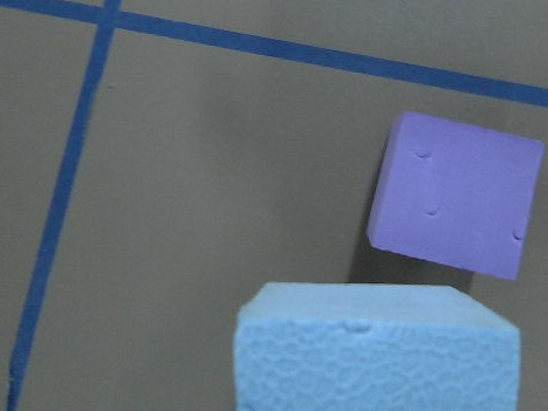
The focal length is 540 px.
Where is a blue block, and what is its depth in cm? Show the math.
Location: (319, 347)
Endpoints: (234, 347), (519, 347)
Size in pixels = 519 − 234 = 285 px
True size ≈ 5.3 cm
Distance = focal length × true size ÷ size in pixels = 540 × 5.3 ÷ 285 = 10.0 cm
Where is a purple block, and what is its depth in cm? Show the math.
Location: (453, 196)
Endpoints: (439, 263), (471, 126)
Size in pixels = √((471 − 439)² + (263 − 126)²) = 141 px
True size ≈ 5.5 cm
Distance = focal length × true size ÷ size in pixels = 540 × 5.5 ÷ 141 = 21.1 cm
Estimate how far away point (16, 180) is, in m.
0.292
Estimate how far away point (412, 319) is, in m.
0.104
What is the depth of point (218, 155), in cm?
28.6
